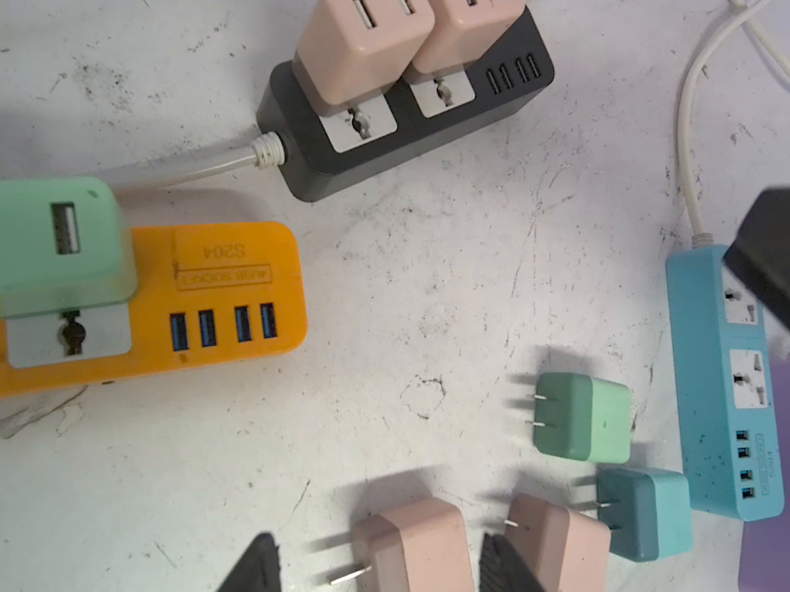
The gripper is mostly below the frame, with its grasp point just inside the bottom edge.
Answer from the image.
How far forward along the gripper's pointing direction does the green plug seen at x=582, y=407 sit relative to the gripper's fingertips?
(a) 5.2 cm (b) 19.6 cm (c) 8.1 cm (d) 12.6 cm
d

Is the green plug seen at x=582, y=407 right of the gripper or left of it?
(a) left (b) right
b

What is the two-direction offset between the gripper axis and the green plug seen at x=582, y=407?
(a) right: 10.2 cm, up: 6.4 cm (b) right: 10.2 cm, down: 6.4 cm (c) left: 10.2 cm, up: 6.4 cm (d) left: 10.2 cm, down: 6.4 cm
b

